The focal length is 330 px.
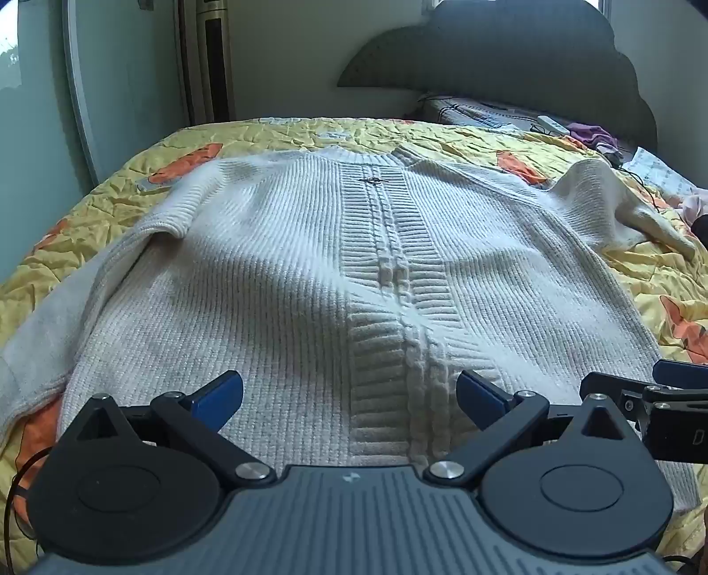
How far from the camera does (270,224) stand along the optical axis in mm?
309

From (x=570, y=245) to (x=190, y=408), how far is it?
36.4 centimetres

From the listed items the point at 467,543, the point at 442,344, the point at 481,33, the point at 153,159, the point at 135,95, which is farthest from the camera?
the point at 481,33

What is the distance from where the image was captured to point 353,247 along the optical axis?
0.301 meters

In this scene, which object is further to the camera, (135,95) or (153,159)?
(135,95)

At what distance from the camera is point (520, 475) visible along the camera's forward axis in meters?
0.053

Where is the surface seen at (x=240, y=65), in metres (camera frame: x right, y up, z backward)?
(-0.505, 1.042, -1.189)

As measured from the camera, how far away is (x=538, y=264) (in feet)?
0.949

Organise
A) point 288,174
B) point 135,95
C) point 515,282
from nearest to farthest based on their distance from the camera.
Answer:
point 515,282 < point 288,174 < point 135,95

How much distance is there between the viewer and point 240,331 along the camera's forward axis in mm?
217

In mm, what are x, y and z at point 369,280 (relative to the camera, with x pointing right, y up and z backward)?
(15, 11, -267)

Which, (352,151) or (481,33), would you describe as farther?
(481,33)

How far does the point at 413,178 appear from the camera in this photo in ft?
1.425

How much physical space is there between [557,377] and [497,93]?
65.43 inches

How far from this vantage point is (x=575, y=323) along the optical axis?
231 millimetres

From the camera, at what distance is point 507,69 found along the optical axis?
1229 mm

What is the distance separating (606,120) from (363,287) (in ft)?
7.059

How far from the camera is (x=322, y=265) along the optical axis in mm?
268

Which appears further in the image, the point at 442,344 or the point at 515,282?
the point at 515,282

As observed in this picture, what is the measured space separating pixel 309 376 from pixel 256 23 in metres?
1.590

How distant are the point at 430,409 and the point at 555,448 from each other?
0.113 metres

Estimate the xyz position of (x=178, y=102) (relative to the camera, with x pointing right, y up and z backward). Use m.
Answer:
(-0.815, 0.907, -1.227)

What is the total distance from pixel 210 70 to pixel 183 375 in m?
1.379
